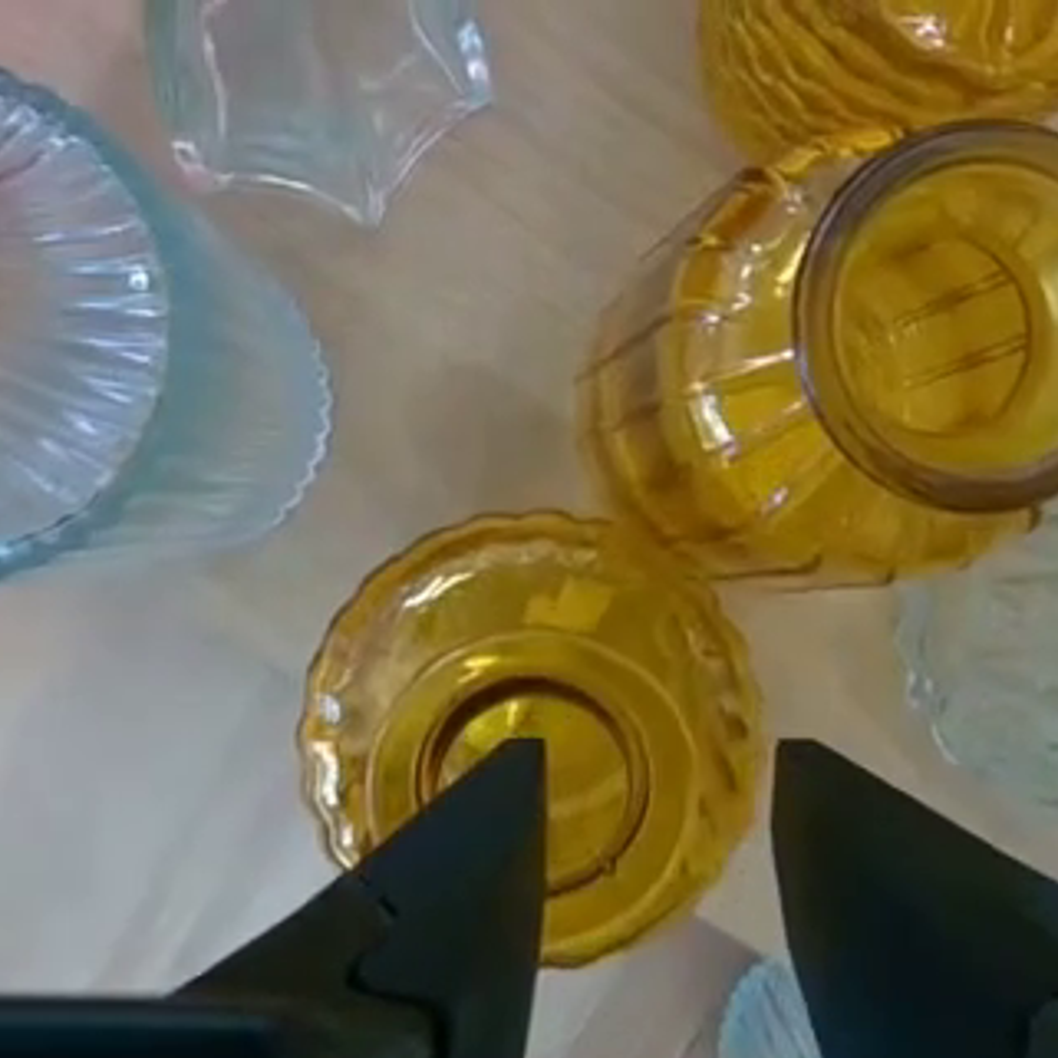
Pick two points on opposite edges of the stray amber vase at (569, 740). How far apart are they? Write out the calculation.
Real span ≈ 5.5 cm
Endpoints: (335, 625), (746, 827)
Span in the image = √((746 - 335)² + (827 - 625)²) = 458 px
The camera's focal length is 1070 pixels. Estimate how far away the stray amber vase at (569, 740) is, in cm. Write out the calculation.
Distance = focal length × real span / span in the image = 1070 × 5.5 / 458 = 12.8 cm
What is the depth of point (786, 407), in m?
0.109
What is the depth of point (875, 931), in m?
0.079
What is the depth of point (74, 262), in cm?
10.9
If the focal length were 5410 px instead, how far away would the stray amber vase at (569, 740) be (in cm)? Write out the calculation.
Distance = focal length × real span / span in the image = 5410 × 5.5 / 458 = 65.0 cm
